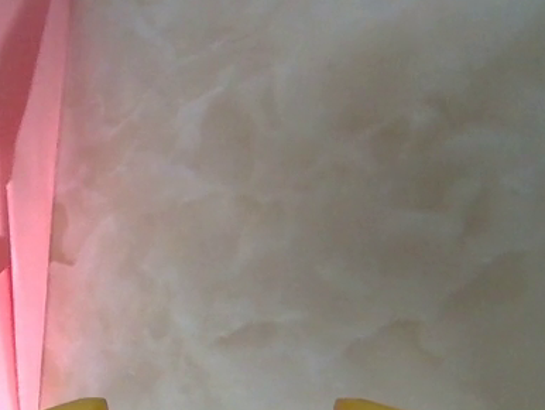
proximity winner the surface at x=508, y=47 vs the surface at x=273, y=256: the surface at x=508, y=47
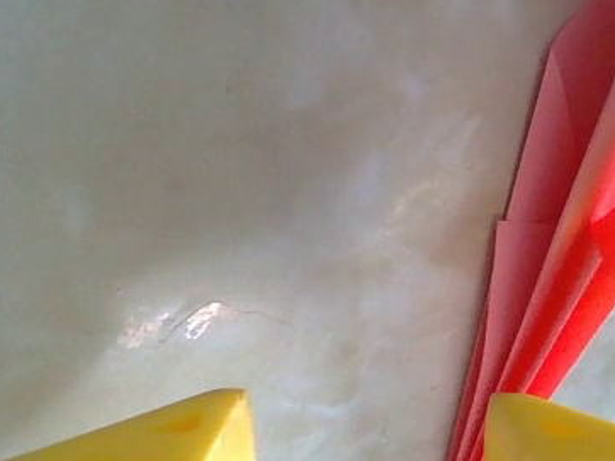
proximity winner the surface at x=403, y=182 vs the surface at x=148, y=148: the surface at x=148, y=148
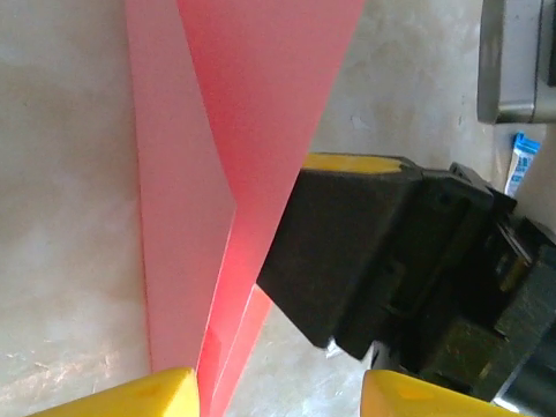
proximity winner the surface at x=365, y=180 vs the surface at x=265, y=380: the surface at x=365, y=180
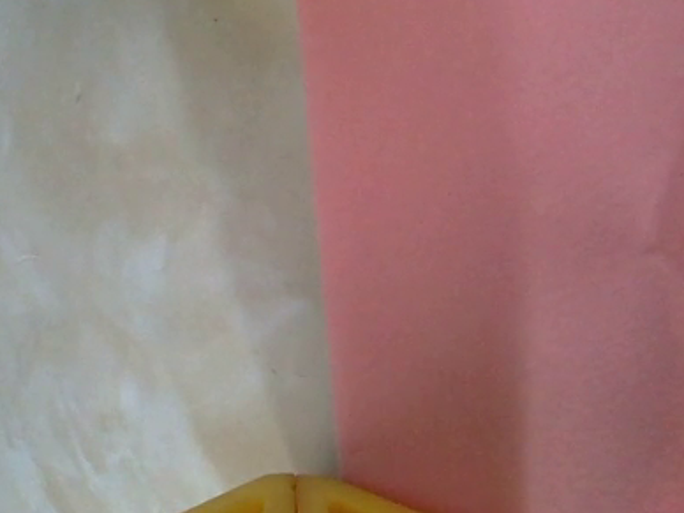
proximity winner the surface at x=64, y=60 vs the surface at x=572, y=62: the surface at x=572, y=62
